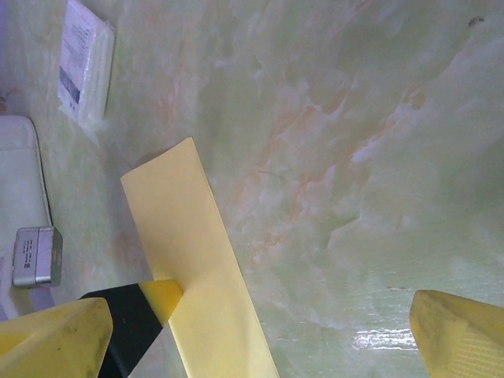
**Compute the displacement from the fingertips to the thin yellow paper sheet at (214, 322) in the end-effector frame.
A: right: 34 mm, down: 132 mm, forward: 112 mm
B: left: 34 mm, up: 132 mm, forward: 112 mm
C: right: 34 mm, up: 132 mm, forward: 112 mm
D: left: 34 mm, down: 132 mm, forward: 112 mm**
D

